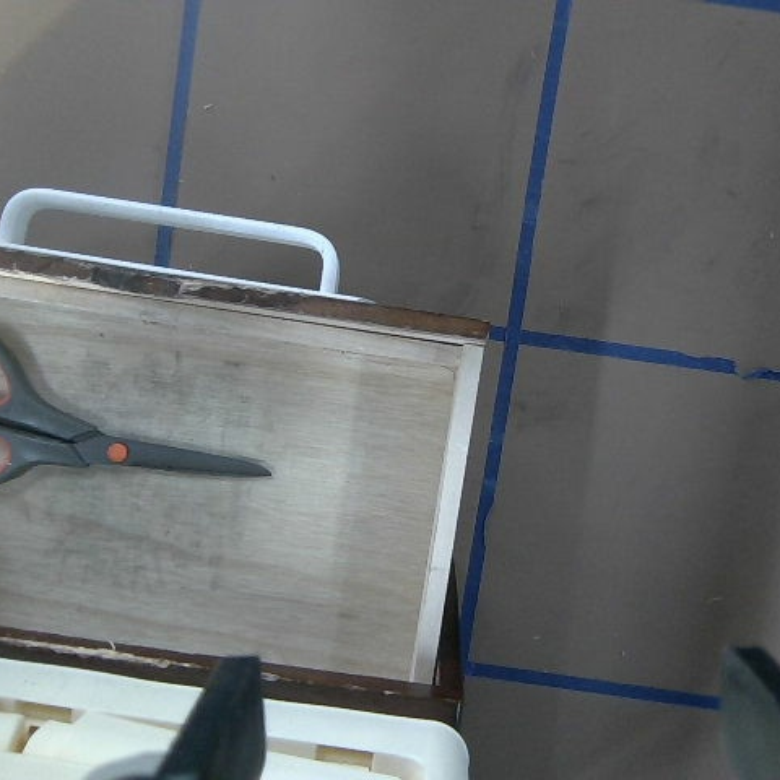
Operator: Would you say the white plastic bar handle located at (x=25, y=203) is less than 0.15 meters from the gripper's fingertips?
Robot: no
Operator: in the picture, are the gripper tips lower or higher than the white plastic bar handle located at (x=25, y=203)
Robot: lower
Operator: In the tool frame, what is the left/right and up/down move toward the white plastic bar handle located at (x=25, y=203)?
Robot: left: 0.210 meters, up: 0.127 meters
